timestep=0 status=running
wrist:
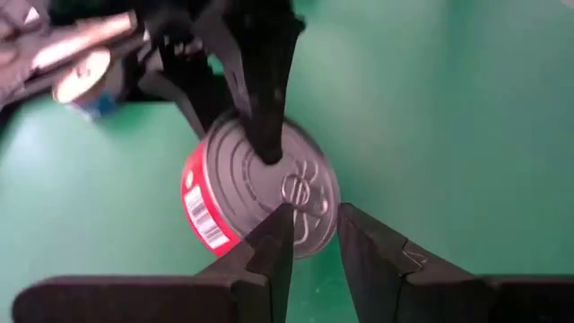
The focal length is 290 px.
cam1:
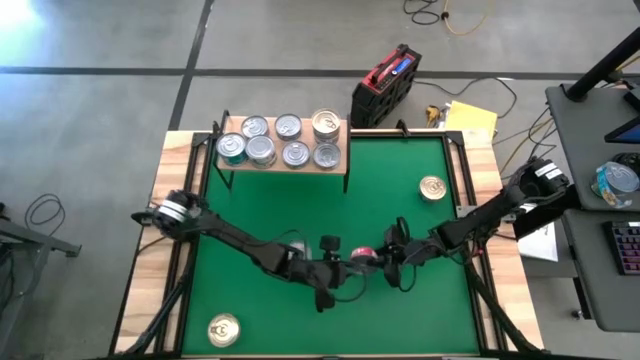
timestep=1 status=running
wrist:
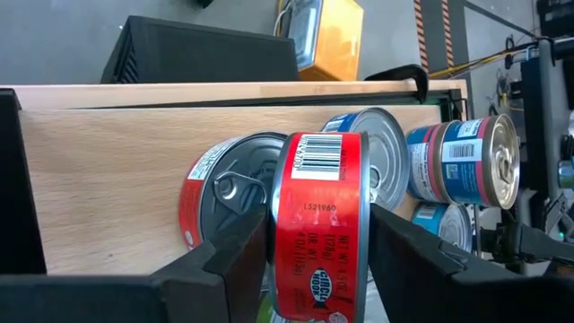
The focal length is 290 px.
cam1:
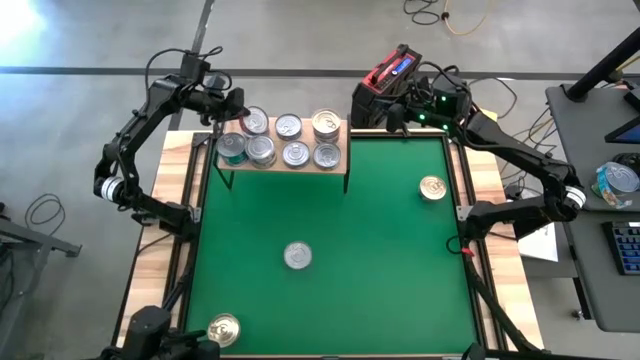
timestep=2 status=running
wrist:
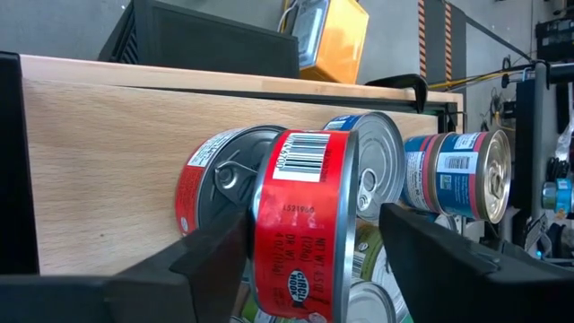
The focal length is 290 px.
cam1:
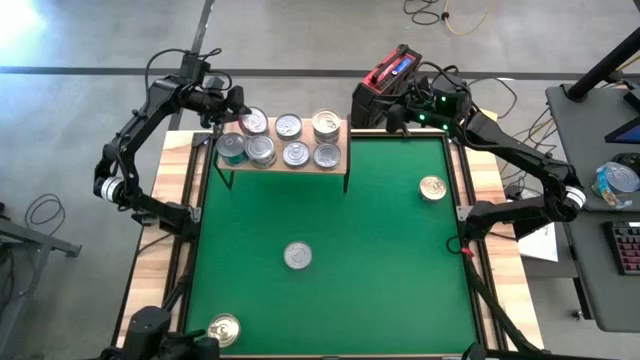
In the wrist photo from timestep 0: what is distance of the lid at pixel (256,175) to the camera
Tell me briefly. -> The lid at pixel (256,175) sits 141mm from the camera.
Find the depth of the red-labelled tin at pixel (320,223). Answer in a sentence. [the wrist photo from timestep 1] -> By my estimate, the red-labelled tin at pixel (320,223) is 92mm from the camera.
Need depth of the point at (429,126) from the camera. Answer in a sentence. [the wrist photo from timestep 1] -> By my estimate, the point at (429,126) is 298mm from the camera.
